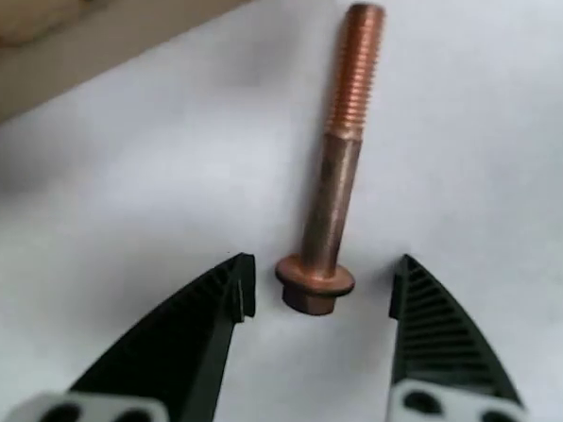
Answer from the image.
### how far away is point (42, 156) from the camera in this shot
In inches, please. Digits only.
4.9

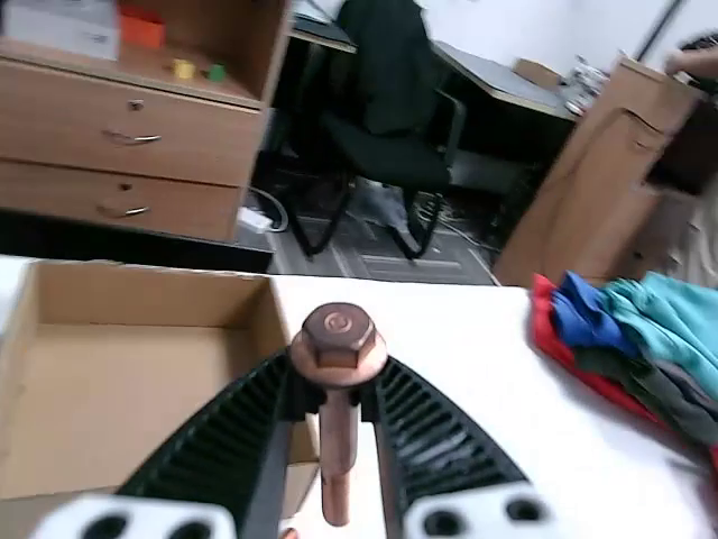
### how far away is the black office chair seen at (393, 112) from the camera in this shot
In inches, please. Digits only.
71.3

